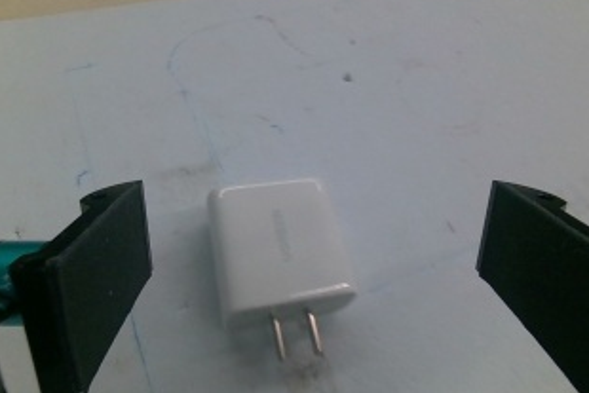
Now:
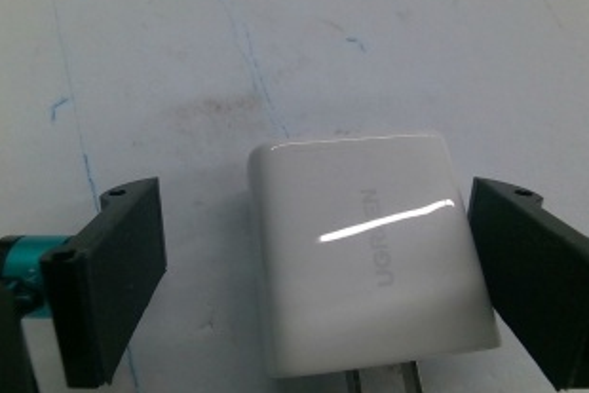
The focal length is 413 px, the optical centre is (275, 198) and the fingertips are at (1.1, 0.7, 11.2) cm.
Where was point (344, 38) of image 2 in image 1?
[269, 125]
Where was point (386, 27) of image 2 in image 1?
[297, 117]
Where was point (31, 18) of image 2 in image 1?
[61, 120]
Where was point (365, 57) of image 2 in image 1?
[283, 137]
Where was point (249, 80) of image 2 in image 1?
[207, 154]
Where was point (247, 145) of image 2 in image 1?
[207, 195]
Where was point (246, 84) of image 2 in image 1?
[205, 157]
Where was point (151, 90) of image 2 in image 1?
[143, 163]
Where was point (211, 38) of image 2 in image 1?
[182, 129]
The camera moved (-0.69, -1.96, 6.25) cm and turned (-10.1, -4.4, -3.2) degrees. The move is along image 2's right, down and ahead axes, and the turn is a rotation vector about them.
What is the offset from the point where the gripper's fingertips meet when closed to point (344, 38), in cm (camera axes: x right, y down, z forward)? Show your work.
Match in image 1: (269, 125)
Lens distortion: small
With the camera's turn undone = (269, 125) rotated by (10.1, 4.4, 3.2) degrees = (308, 47)
Shift in x = 308 - 344 = -36 px
Pixels from centre = 308 - 275 = 33 px
Depth = (focal length * move right - pixels from centre * move ahead) / shift = (413 * (-0.69) - 33 * 6.25) / (-36) = (-284.97 - 206.25) / (-36) = -491.22 / (-36) = 13.6 cm
Right of the camera = (x - centre x) * depth / focal length = (344 - 275) * 13.6 / 413 = 2.3 cm
Down from the camera = (y - centre y) * depth / focal length = (38 - 198) * 13.6 / 413 = -5.3 cm
Offset = (right, down, depth) - fingertips = (2.3, -5.3, 13.6) - (1.1, 0.7, 11.2) = (1.2, -6.0, 2.4) cm
Would closing now pinch that exact spot? no
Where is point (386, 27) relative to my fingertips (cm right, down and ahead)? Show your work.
Match in image 1: (297, 117)
Lens distortion: small
With the camera's turn undone = (297, 117) rotated by (10.1, 4.4, 3.2) degrees = (338, 39)
Shift in x = 338 - 386 = -48 px
Pixels from centre = 338 - 275 = 63 px
Depth = (focal length * move right - pixels from centre * move ahead) / shift = (413 * (-0.69) - 63 * 6.25) / (-48) = (-284.97 - 393.75) / (-48) = -678.72 / (-48) = 14.1 cm
Right of the camera = (x - centre x) * depth / focal length = (386 - 275) * 14.1 / 413 = 3.8 cm
Down from the camera = (y - centre y) * depth / focal length = (27 - 198) * 14.1 / 413 = -5.8 cm
Offset = (right, down, depth) - fingertips = (3.8, -5.8, 14.1) - (1.1, 0.7, 11.2) = (2.7, -6.5, 2.9) cm
Would closing now pinch that exact spot? no
